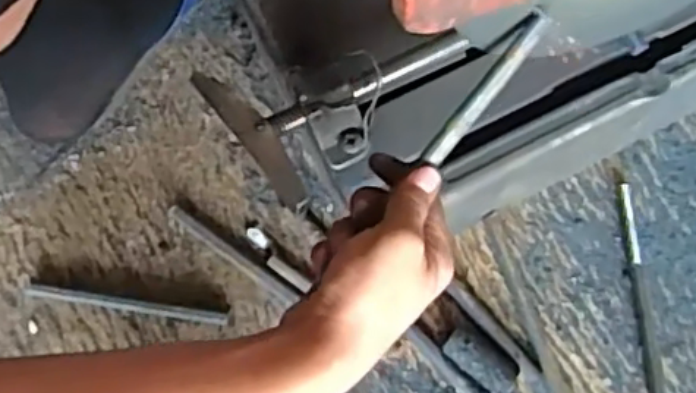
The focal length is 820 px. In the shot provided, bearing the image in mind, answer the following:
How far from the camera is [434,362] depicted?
1.943 ft

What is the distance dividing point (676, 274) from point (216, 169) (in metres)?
0.363

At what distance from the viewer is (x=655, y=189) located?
24.26 inches

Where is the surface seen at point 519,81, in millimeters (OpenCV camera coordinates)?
(124, -83, 582)

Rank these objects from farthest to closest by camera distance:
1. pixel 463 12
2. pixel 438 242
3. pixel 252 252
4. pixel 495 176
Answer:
pixel 252 252 > pixel 495 176 > pixel 438 242 > pixel 463 12

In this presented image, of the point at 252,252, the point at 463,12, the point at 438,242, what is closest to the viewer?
the point at 463,12

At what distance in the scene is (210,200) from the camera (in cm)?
65.4

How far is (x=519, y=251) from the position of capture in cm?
61.4

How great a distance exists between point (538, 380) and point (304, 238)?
0.669 feet

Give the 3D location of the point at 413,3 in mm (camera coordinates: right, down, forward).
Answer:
(28, -80, 341)

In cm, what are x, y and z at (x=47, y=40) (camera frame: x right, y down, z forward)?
(-21.3, -11.2, 61.5)

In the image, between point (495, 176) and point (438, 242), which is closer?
point (438, 242)

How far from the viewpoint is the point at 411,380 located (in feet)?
1.951

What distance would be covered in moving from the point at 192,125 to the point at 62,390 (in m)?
0.372

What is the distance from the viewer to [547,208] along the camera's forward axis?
2.041 ft

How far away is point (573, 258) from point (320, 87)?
0.233 meters

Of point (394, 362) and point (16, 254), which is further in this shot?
point (16, 254)

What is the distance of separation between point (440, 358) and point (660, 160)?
0.231 metres

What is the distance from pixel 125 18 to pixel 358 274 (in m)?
0.340

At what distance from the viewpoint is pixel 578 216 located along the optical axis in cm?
61.7

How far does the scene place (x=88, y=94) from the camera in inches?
25.10

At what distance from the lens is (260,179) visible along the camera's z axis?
2.143 ft

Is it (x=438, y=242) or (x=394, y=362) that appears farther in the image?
(x=394, y=362)
